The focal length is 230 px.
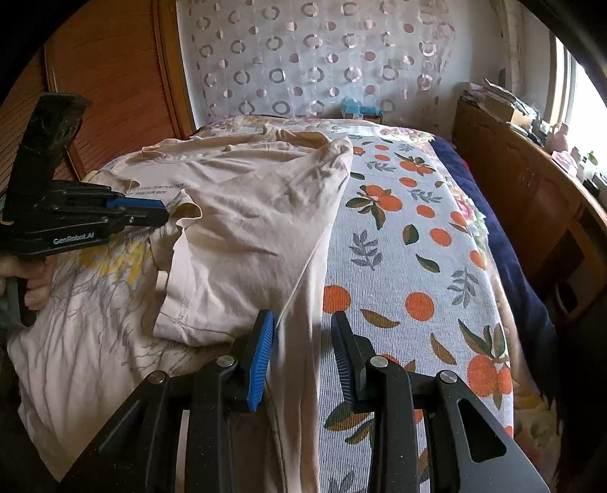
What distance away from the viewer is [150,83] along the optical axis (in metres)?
0.758

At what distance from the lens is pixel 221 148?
0.303 m

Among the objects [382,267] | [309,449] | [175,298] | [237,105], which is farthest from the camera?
[237,105]

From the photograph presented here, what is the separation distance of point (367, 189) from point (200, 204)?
0.151 metres

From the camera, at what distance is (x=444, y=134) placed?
61.56 inches

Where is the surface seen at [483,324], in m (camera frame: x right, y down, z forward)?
(0.114, 0.042, 0.114)

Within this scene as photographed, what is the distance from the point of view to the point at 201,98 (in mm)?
1678

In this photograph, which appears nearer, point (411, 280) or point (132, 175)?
point (411, 280)

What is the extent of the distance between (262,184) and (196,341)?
15.0 centimetres

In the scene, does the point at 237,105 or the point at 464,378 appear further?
the point at 237,105

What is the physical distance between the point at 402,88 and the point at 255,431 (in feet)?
6.907

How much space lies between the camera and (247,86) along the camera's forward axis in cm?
158.3

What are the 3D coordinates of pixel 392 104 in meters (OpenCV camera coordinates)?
(0.728, -1.246, 1.516)

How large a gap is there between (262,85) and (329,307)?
2.093m

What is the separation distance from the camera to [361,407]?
0.211ft

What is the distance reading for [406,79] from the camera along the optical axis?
4.336 feet

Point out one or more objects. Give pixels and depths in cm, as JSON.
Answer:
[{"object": "bed", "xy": [410, 243], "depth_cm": 16.2}]

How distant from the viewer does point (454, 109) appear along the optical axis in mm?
1373
